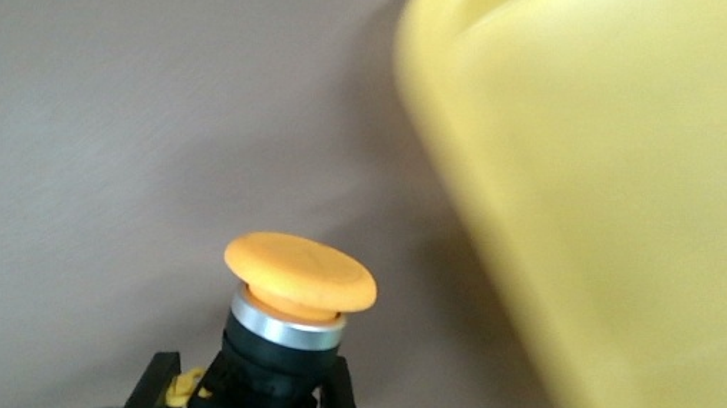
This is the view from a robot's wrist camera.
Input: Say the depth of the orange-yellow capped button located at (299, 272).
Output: Roughly 13.7cm.
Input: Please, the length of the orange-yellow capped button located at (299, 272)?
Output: Roughly 4.0cm.
